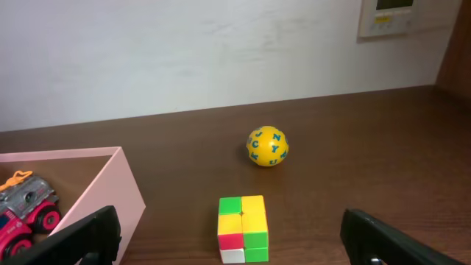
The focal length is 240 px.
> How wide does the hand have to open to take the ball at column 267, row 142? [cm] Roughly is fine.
6 centimetres
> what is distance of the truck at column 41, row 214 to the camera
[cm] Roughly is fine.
28 centimetres
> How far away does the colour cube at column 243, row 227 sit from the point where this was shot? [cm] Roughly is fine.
23 centimetres
